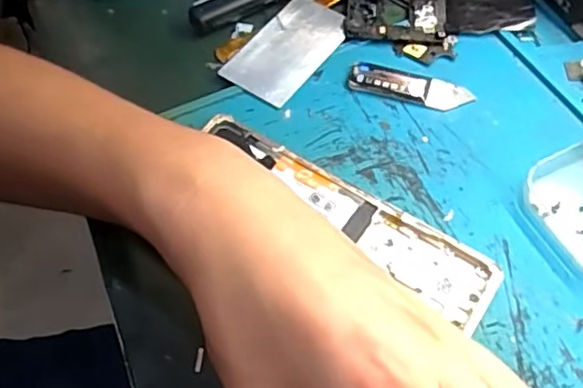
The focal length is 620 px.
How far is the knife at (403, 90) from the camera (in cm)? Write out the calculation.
Edge pixels: (349, 72), (472, 102)
Real size across the line of sight ≈ 7.1 cm
Size in the image = √((472 − 349)² + (102 − 72)²) = 127 px
Distance = focal length × real size ÷ size in the image = 620 × 7.1 ÷ 127 = 34.7 cm
